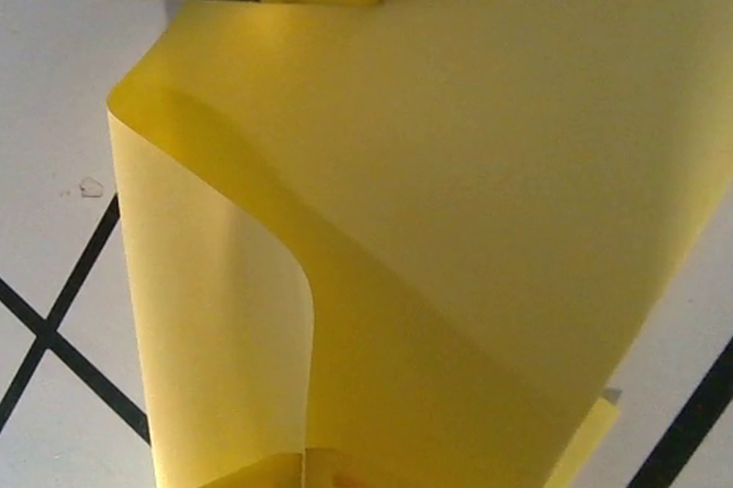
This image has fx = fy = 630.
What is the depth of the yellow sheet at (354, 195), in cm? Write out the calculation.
Actual size ≈ 9.8 cm
Edges: (122, 195), (721, 195)
Apparent size = 721 - 122 = 599 px
Depth = focal length × actual size / apparent size = 630 × 9.8 / 599 = 10.3 cm
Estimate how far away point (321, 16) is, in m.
0.109
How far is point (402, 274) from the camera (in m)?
0.098
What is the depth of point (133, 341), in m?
0.119
